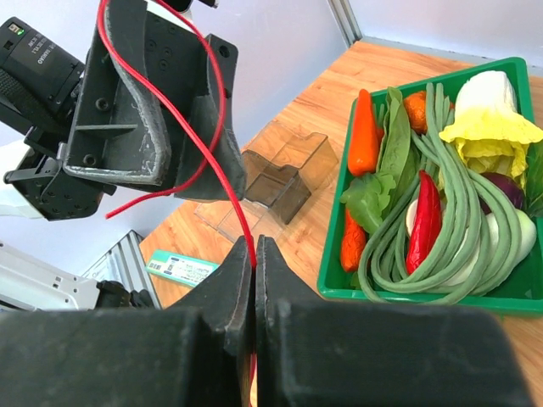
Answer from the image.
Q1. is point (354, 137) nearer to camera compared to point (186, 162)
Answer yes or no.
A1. No.

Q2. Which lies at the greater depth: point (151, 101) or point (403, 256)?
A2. Point (403, 256).

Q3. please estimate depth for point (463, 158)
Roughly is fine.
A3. 446 millimetres.

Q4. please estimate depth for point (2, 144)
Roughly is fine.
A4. 660 millimetres.

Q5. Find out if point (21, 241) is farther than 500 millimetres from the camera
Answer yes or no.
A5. Yes.

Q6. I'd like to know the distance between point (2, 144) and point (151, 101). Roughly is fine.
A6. 689 millimetres.

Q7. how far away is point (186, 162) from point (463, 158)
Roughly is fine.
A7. 372 millimetres.

